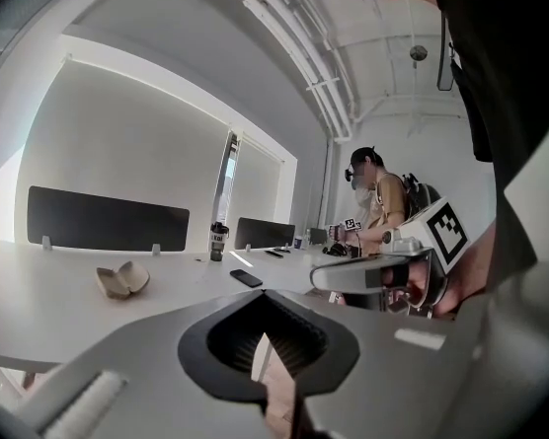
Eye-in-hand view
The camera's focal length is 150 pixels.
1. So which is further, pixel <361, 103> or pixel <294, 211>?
pixel <361, 103>
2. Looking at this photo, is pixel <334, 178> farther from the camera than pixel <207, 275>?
Yes
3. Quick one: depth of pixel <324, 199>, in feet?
9.1
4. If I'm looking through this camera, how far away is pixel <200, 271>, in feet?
1.9
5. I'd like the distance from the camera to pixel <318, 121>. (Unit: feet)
8.1
